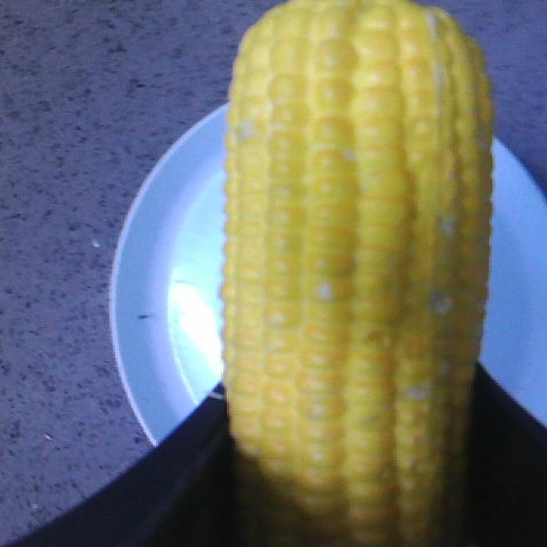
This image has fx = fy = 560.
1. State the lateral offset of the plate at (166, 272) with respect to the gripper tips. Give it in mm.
81 mm left
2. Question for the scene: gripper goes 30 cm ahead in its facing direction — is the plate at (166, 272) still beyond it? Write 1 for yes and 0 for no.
0
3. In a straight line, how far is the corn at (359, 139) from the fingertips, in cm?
About 6.3 cm
